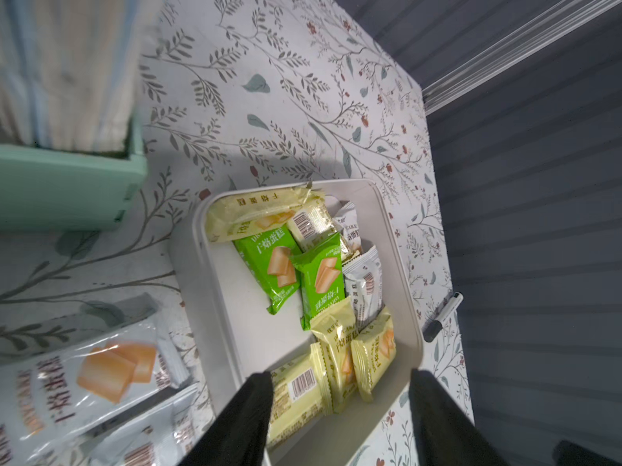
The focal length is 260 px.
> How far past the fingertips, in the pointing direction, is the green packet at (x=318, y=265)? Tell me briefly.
Still 121 mm.
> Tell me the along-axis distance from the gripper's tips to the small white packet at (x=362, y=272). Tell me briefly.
About 155 mm along the axis.
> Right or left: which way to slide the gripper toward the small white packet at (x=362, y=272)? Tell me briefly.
Right for the small white packet at (x=362, y=272).
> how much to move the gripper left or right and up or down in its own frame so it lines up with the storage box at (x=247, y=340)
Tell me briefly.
Shift 69 mm left and 72 mm down.
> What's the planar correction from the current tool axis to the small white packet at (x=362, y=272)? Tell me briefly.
Shift 26 mm right and 60 mm down.
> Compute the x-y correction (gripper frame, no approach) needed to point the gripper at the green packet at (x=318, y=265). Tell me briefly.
It's 15 mm left and 32 mm down.
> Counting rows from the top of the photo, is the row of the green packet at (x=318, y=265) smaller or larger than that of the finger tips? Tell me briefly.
The row number is smaller for the green packet at (x=318, y=265).
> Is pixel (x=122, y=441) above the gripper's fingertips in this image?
No.
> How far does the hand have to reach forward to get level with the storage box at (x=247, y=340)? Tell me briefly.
Approximately 84 mm.
